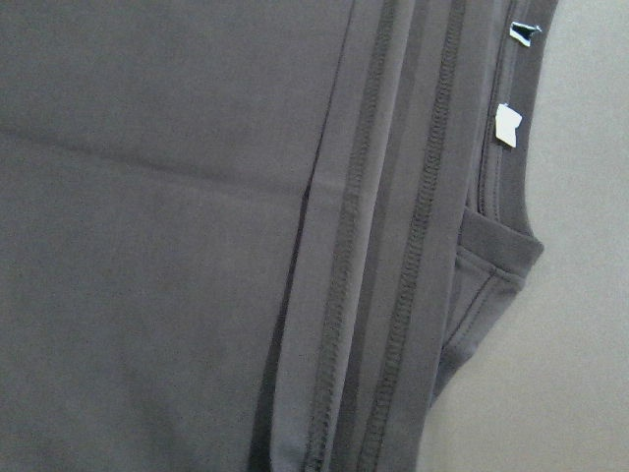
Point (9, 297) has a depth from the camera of 153 millimetres.
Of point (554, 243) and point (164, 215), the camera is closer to point (164, 215).
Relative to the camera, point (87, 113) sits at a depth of 173 millimetres.
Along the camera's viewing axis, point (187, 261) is 169 millimetres out.
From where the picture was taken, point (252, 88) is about 190 millimetres away.
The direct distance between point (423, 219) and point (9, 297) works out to 157 millimetres.
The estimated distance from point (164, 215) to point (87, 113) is 49 millimetres.
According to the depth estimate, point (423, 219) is 193 millimetres from the camera.
